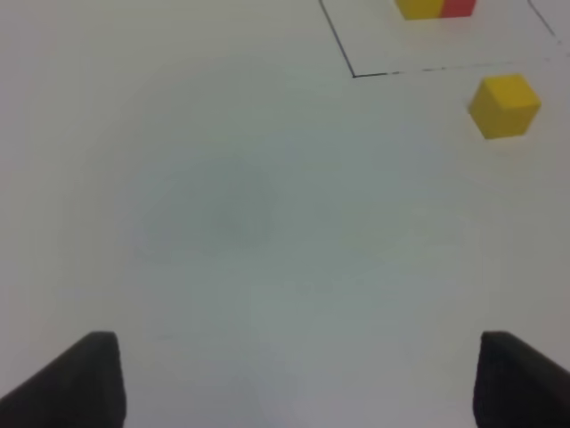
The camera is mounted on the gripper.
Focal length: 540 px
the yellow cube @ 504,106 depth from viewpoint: 18.4 inches
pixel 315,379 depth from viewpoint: 14.4 inches
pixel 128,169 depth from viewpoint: 18.3 inches
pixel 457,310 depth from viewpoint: 15.7 inches
